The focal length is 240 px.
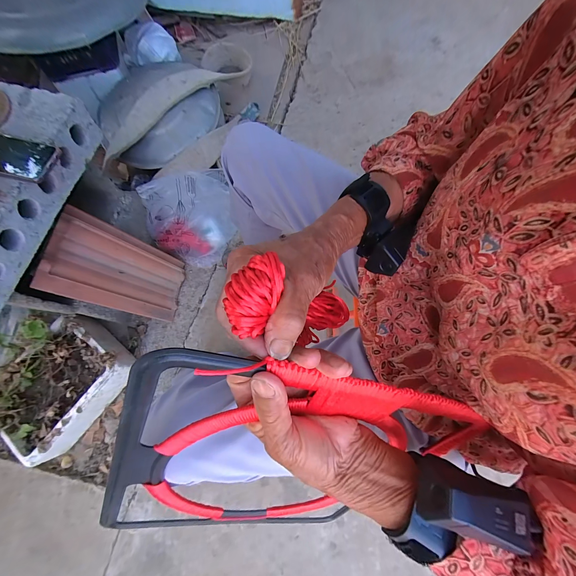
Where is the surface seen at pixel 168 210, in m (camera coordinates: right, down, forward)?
(-0.378, -0.246, 0.771)

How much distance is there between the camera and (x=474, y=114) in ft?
0.68

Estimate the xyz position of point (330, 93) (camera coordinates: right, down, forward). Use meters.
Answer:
(0.168, -0.775, 0.972)

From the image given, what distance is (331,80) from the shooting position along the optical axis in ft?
3.22

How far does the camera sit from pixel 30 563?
59.9cm

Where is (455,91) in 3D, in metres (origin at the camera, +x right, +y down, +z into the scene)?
(0.727, -0.852, 1.057)

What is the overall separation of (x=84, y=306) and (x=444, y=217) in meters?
0.79

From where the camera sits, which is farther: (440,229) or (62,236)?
(62,236)

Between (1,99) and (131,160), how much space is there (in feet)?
1.32

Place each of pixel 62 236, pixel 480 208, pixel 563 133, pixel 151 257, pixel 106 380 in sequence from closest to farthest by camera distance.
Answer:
1. pixel 563 133
2. pixel 480 208
3. pixel 62 236
4. pixel 106 380
5. pixel 151 257

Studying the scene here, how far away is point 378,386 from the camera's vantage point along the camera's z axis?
0.19 m

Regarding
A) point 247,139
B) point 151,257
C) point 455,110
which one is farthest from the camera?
point 151,257

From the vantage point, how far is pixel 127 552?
23.02 inches

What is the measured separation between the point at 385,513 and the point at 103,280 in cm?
71.9

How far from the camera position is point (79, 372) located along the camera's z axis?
25.61 inches

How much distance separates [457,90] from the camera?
1.06 m

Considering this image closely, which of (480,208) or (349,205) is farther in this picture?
(349,205)

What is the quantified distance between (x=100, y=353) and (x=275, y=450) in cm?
69.6

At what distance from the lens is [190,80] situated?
85.5cm

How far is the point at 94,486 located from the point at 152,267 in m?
0.60

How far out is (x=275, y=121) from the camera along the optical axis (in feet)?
3.21

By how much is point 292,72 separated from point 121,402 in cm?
138.7

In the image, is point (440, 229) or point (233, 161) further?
point (233, 161)
